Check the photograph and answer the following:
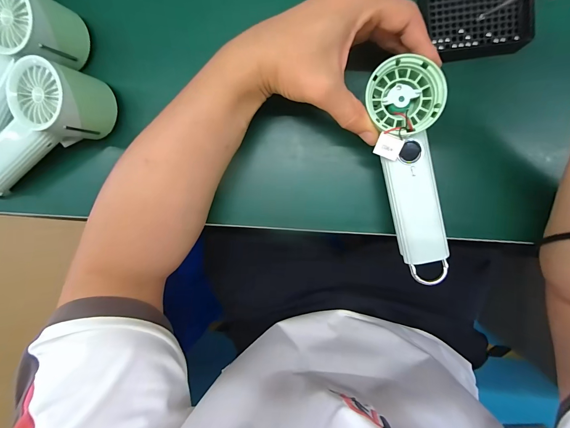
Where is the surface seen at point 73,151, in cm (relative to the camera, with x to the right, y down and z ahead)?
(-23.8, -7.1, 31.8)

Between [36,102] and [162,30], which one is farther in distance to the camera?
[162,30]

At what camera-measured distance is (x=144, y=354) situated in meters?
0.226

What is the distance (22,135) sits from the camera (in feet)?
0.890

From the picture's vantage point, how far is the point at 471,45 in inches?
10.18

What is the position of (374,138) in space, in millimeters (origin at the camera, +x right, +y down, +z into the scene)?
(77, -64, 241)

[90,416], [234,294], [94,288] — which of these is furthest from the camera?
[234,294]

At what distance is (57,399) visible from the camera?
19.2 cm

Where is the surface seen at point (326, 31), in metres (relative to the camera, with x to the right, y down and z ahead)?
(0.030, -0.132, 0.203)

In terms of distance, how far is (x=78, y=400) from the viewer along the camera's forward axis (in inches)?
7.64

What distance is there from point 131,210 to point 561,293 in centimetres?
40.7

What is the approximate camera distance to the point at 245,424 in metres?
0.238

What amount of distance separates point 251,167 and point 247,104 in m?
0.070

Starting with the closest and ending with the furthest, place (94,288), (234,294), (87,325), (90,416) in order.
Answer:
(90,416), (87,325), (94,288), (234,294)

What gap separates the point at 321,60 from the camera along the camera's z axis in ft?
0.680

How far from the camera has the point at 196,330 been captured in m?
0.495

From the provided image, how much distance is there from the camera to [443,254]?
25.1 cm

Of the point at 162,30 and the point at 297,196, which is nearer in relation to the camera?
the point at 297,196

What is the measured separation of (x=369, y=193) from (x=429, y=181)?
0.063m

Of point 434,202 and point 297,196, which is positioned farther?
point 297,196

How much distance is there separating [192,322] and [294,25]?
0.466 meters

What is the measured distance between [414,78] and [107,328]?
1.052 ft

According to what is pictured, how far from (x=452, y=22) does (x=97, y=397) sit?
1.383ft
